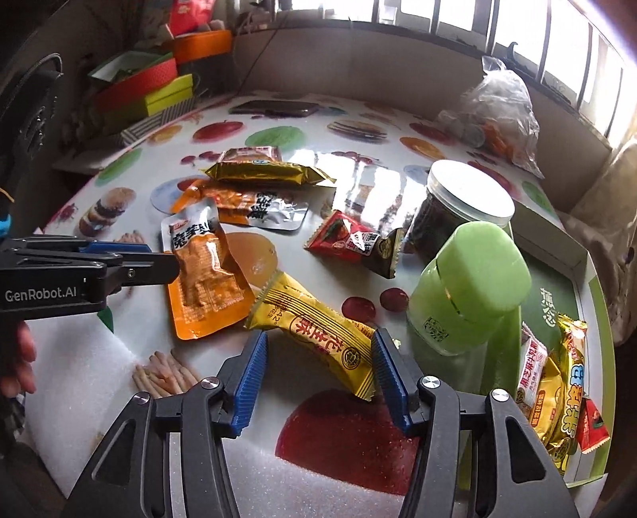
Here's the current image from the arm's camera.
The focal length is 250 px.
What is the distance between the camera and the capped container at <470, 291>?
A. 0.13 m B. 0.09 m C. 0.18 m D. 0.25 m
B.
Point <446, 239> closer than the lidded jar at <462, 207>?
A. Yes B. No
B.
i need the depth for point <280, 418>
A. 0.11 m B. 0.05 m
A.
Find the depth of point <161, 395>.
A. 0.17 m B. 0.11 m C. 0.07 m D. 0.27 m
B.
Can you tell if point <133, 161> is more than 0.7 m away from the camera?
A. Yes B. No
B.
Which sits closer to the camera, point <422, 387> or point <506, 173>, in this frame?
A. point <422, 387> B. point <506, 173>
A.
depth from camera for point <382, 299>
A. 0.07 m B. 0.15 m
B.
